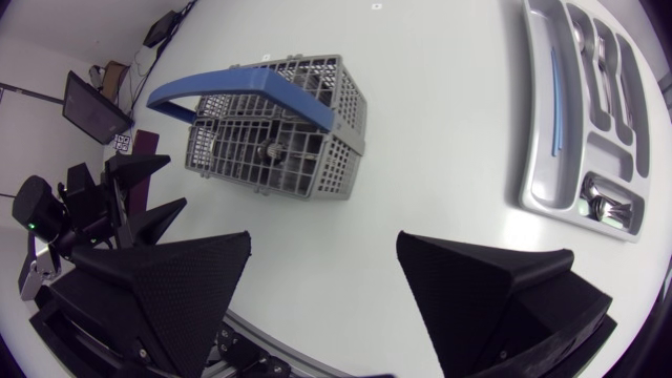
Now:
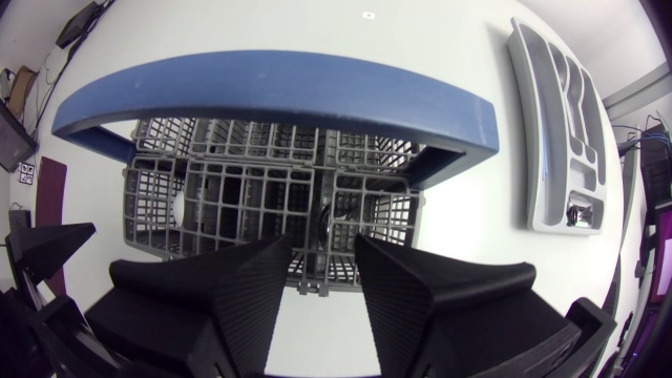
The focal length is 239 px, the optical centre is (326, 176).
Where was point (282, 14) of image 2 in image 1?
[312, 16]
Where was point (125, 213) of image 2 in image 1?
[187, 151]
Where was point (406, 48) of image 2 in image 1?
[406, 31]
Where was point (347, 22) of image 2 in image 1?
[359, 17]
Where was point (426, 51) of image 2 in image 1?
[425, 31]
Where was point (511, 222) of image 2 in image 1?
[504, 194]
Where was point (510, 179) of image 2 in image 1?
[506, 148]
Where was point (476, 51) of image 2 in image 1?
[480, 25]
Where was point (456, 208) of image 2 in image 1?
[435, 169]
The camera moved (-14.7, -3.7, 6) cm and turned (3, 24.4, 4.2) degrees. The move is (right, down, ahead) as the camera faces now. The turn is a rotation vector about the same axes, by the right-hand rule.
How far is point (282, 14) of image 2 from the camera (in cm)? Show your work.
Match in image 1: (312, 16)
Lens distortion: too large to triangulate
Depth by eye ≈ 30.4 cm
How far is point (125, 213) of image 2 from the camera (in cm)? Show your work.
Match in image 1: (187, 151)
Lens distortion: too large to triangulate
Depth by eye ≈ 13.6 cm
